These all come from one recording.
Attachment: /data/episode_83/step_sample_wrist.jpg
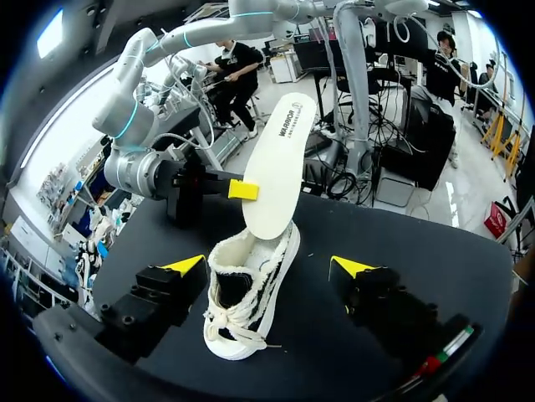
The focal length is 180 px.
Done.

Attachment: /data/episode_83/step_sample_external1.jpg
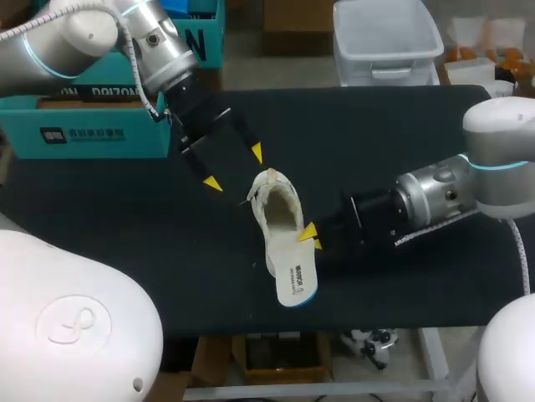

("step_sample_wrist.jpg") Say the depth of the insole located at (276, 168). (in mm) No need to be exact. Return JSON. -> {"answer_mm": 243}
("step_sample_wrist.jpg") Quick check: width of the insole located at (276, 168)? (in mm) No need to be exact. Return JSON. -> {"answer_mm": 79}
